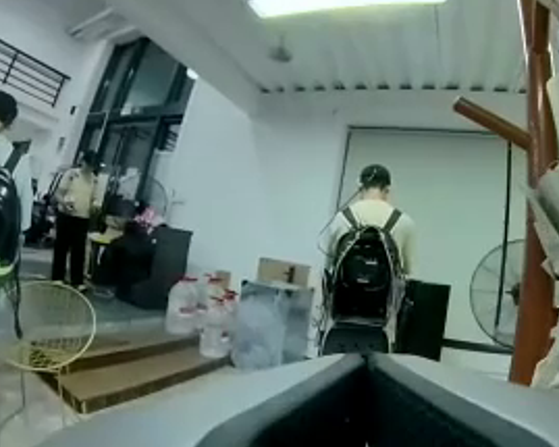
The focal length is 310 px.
> What is the Euclidean distance between point [304, 354] and point [345, 57]? I need it in m. Leave out the unit.
3.19
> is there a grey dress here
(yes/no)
No
> Is the rack located at [539, 92] or point [300, 223] the nearer one?
rack located at [539, 92]
